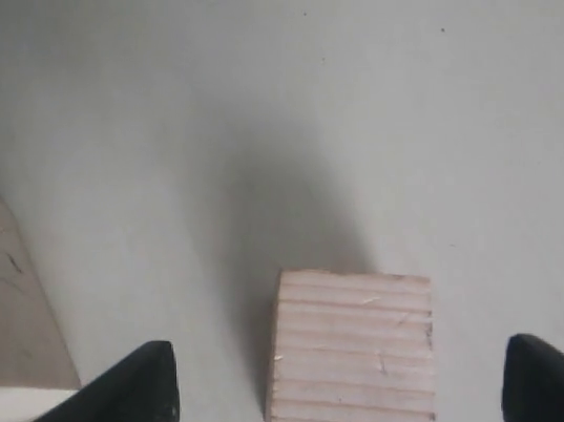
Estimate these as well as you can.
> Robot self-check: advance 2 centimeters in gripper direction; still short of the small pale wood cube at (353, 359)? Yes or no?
Yes
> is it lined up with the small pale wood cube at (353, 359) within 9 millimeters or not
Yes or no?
No
